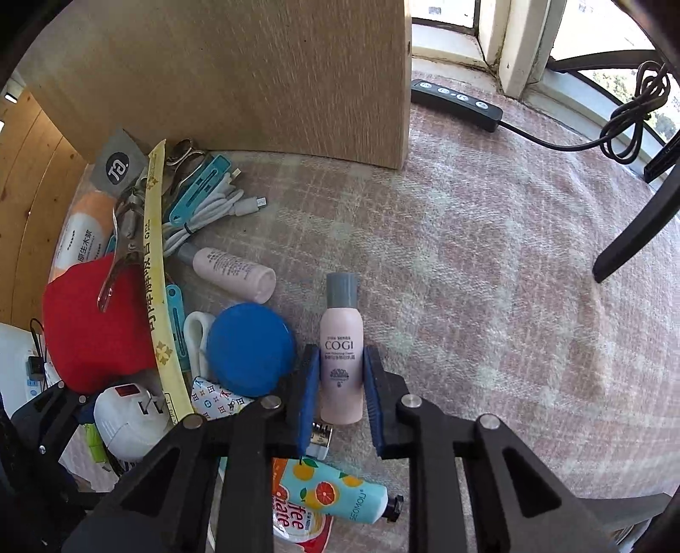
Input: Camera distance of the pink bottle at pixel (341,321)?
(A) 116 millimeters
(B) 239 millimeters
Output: (A)
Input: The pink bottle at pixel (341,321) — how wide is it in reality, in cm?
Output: 1.9 centimeters.
